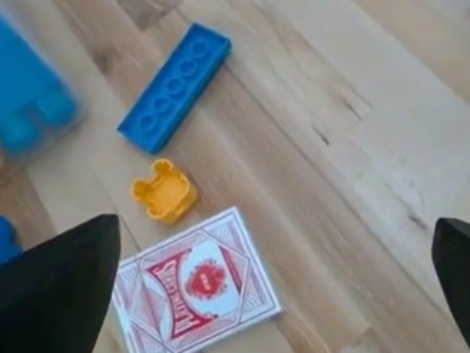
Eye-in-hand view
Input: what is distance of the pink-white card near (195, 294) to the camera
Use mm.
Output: approximately 269 mm
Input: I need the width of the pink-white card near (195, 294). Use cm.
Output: approximately 9.0 cm
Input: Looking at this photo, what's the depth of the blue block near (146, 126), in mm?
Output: approximately 322 mm
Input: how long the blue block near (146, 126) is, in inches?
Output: approximately 3.8 in
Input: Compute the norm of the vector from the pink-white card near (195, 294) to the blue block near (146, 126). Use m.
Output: approximately 0.119 m
